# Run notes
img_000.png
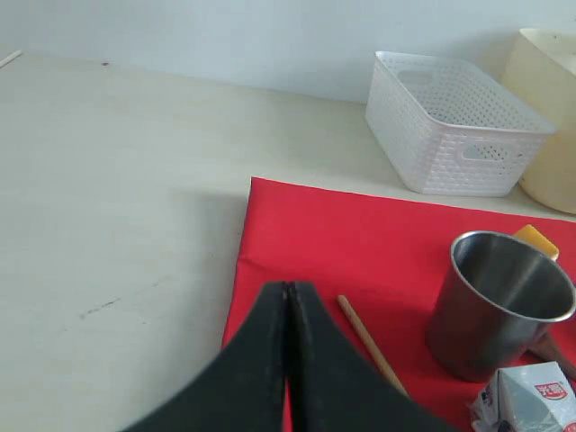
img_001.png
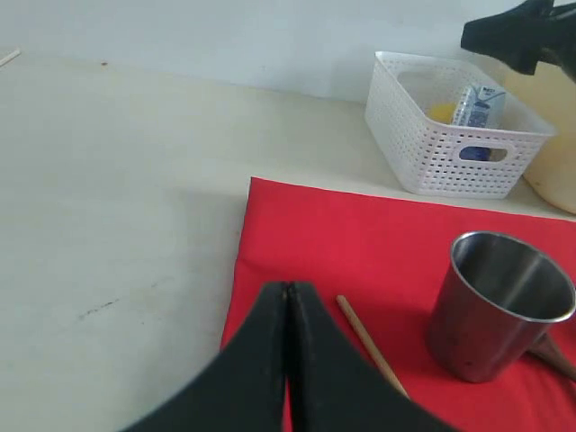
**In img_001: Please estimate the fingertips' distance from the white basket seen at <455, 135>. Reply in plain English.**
The white basket seen at <455, 135> lies roughly 37.2 cm from the fingertips.

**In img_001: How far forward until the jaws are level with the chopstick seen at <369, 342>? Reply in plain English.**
The along-axis distance from the fingertips to the chopstick seen at <369, 342> works out to 15.6 cm.

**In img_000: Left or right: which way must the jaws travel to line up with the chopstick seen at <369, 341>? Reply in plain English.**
The chopstick seen at <369, 341> is positioned to the gripper's right.

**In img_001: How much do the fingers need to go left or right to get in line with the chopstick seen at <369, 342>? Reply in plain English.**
Measured left/right from the fingertips, the chopstick seen at <369, 342> sits 5.7 cm right.

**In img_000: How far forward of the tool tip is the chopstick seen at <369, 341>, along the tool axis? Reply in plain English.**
Depth-wise, along the approach, the chopstick seen at <369, 341> lies in front of the fingers by 15.7 cm.

